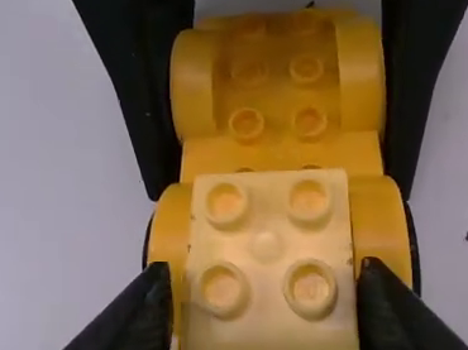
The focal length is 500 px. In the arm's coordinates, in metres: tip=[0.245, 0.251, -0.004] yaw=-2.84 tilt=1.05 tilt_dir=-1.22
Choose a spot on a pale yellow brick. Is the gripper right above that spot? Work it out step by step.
Pale yellow brick: at (268, 315)
Going straight down, the gripper lands at: (267, 287)
Error right in the image ≈ 0.001 m
Error up in the image ≈ -0.006 m
Image right, in the arm's axes = (cos(yaw), sin(yaw)) = (cos(-2.84), sin(-2.84)) = (-0.955, -0.297)
Image up, in the arm's axes = (-sin(yaw), cos(yaw)) = (0.297, -0.955)
Move = error right × image right + error up × image up = 0.001 × (-0.955, -0.297) + (-0.006) × (0.297, -0.955) = (-0.003, 0.005) m
New position = tip + move = (0.245, 0.251) + (-0.003, 0.005) = (0.242, 0.256) m
Distance to move = √((-0.003)² + 0.005²) = 0.006 m
Lined up (within 0.02 m)? 0.006 < 0.02, so yes
